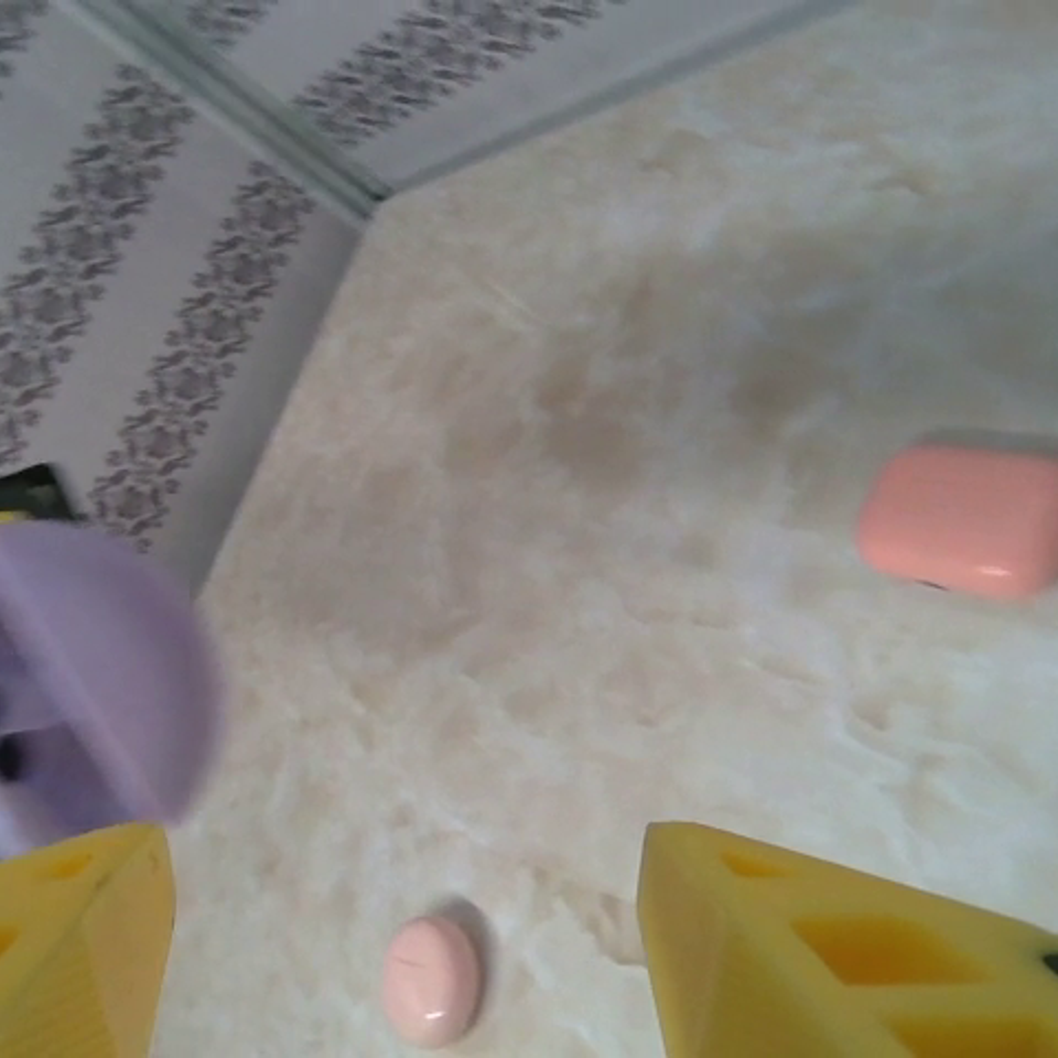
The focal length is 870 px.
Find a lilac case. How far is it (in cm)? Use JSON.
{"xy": [40, 655], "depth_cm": 10.8}
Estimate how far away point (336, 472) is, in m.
0.635
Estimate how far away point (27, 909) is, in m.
0.072
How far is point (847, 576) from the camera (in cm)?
29.9
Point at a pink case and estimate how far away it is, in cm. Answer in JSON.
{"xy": [986, 523], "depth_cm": 25.2}
